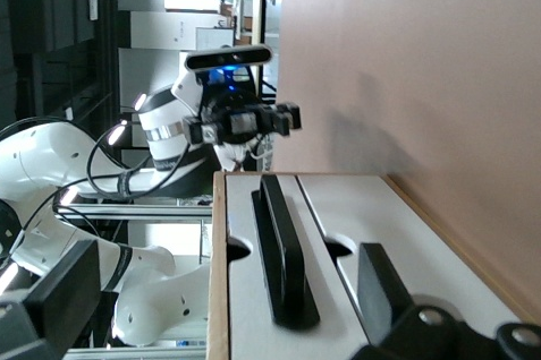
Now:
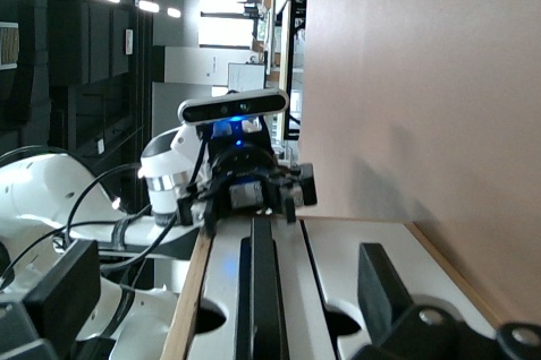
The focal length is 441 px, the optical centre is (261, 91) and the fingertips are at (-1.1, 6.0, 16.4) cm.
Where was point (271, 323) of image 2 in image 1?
[295, 243]
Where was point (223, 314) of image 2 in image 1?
[247, 246]
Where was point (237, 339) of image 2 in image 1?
[264, 262]
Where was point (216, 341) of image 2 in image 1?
[247, 265]
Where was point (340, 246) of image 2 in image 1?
[330, 193]
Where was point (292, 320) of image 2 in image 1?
[301, 247]
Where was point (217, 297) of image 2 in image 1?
[239, 235]
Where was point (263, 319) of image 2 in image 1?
[288, 244]
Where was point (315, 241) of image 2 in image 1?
[309, 191]
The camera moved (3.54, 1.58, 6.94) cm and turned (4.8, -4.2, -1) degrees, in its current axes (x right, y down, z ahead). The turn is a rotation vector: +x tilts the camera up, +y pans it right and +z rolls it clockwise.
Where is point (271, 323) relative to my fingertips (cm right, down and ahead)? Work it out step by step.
In image 1: (295, 243)
Lens distortion: small
With the camera's turn undone = (295, 243) rotated by (-4.8, 4.2, 1) degrees = (326, 288)
Parallax in x = 326 - 271 = 55 px
Pixels from centre = 326 - 261 = 65 px
Depth = (focal length * move right - pixels from centre * move ahead) / parallax = (441 * 3.54 - 65 * 6.94) / 55 = (1561.14 - 451.1) / 55 = 1110.04 / 55 = 20.2 cm
Right of the camera: about 0.5 cm
Down from the camera: about 10.8 cm
Offset = (right, down, depth) - fingertips = (0.5, 10.8, 20.2) - (-1.1, 6.0, 16.4) = (1.6, 4.8, 3.8) cm
Between the fingers? no
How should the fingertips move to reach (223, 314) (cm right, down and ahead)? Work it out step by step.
In image 1: (247, 246)
Lens distortion: small
With the camera's turn undone = (247, 246) rotated by (-4.8, 4.2, 1) degrees = (276, 289)
Parallax in x = 276 - 223 = 53 px
Pixels from centre = 276 - 261 = 15 px
Depth = (focal length * move right - pixels from centre * move ahead) / parallax = (441 * 3.54 - 15 * 6.94) / 53 = (1561.14 - 104.1) / 53 = 1457.04 / 53 = 27.5 cm
Right of the camera: about -2.4 cm
Down from the camera: about 14.1 cm
Offset = (right, down, depth) - fingertips = (-2.4, 14.1, 27.5) - (-1.1, 6.0, 16.4) = (-1.3, 8.1, 11.1) cm
Between the fingers? no
